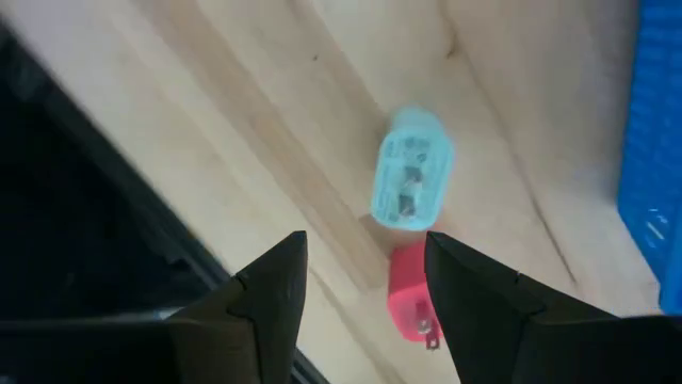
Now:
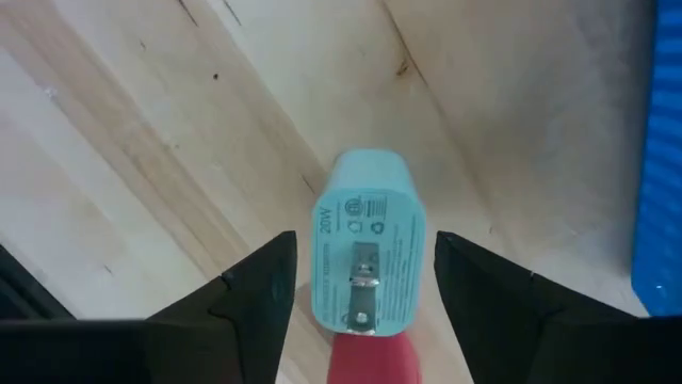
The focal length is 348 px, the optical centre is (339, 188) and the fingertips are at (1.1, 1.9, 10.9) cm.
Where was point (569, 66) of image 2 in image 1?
[576, 49]
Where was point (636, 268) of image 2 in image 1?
[622, 199]
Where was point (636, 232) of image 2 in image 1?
[622, 169]
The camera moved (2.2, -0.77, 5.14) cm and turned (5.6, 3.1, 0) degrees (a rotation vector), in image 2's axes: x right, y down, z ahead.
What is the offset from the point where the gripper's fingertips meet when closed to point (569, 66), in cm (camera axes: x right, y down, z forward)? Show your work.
In image 1: (576, 49)
Lens distortion: small, but the parallax is too slight for a reliable depth
Estimated depth ≈ 10.9 cm
Right of the camera = (x - centre x) * depth / focal length = (569 - 339) * 10.9 / 348 = 7.2 cm
Down from the camera = (y - centre y) * depth / focal length = (66 - 188) * 10.9 / 348 = -3.8 cm
From the fingertips = (right, down, depth) - fingertips = (7.2, -3.8, 10.9) - (1.1, 1.9, 10.9) = (6.1, -5.7, 0.0) cm
Would closing now pinch that exact spot? no
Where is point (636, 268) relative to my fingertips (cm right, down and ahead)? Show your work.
In image 1: (622, 199)
Lens distortion: small
With the camera's turn undone = (622, 199) rotated by (-5.6, -3.1, 0) degrees = (594, 232)
Parallax in x = 594 - 636 = -42 px
Pixels from centre = 594 - 339 = 255 px
Depth = (focal length * move right - pixels from centre * move ahead) / parallax = (348 * 2.2 - 255 * 5.14) / (-42) = (765.6 - 1310.7) / (-42) = -545.1 / (-42) = 13.0 cm
Right of the camera ≈ 11.3 cm
Down from the camera ≈ 3.0 cm
From the fingertips = (right, down, depth) - fingertips = (11.3, 3.0, 13.0) - (1.1, 1.9, 10.9) = (10.2, 1.1, 2.1) cm
Would closing now pinch that exact spot? no
